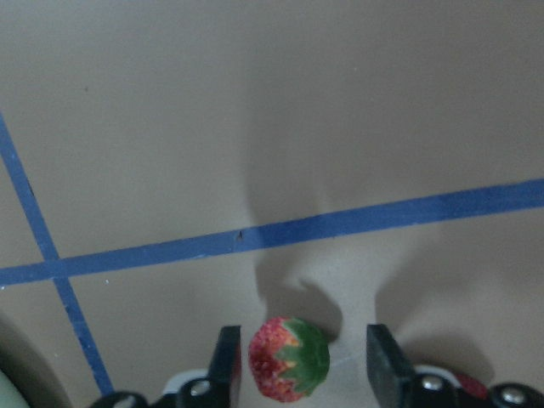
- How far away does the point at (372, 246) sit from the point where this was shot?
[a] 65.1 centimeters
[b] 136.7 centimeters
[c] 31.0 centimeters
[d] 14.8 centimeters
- d
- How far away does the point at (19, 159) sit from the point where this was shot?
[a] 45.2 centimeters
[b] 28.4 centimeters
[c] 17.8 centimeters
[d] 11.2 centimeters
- c
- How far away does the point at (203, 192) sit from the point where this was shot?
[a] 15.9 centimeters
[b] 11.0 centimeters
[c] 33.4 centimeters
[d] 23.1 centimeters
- a
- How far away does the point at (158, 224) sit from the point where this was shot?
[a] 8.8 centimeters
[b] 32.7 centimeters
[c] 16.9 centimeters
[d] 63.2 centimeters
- c
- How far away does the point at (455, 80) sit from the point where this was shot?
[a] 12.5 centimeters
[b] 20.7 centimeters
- a
